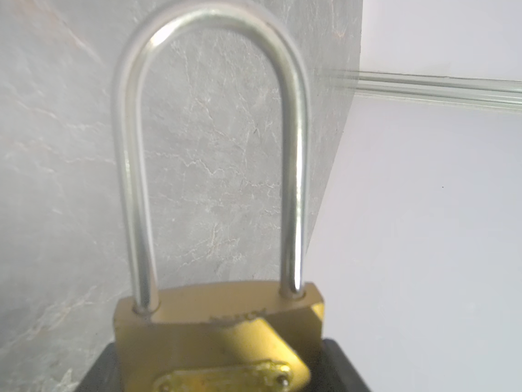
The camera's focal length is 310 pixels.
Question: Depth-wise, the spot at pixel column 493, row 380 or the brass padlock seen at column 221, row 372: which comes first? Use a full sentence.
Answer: Depth-wise, of the spot at pixel column 493, row 380 and the brass padlock seen at column 221, row 372, the nearer is the brass padlock seen at column 221, row 372.

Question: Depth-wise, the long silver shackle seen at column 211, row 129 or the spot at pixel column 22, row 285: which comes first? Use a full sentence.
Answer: Measured from the camera, the closer of the long silver shackle seen at column 211, row 129 and the spot at pixel column 22, row 285 is the spot at pixel column 22, row 285.

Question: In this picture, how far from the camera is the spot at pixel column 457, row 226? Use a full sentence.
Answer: The camera sees the spot at pixel column 457, row 226 at a depth of 59.5 centimeters.

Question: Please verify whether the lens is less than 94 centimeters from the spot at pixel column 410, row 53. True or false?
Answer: True.

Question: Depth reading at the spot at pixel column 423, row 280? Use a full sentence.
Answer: The spot at pixel column 423, row 280 has a depth from the camera of 57.6 centimeters.

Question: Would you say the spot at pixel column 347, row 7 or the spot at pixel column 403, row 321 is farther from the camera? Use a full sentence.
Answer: Between the spot at pixel column 347, row 7 and the spot at pixel column 403, row 321, the object deeper in the scene is the spot at pixel column 403, row 321.

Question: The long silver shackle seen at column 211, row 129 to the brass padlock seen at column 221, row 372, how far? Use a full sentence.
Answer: Measured point to point, the long silver shackle seen at column 211, row 129 and the brass padlock seen at column 221, row 372 are 12.3 centimeters apart.

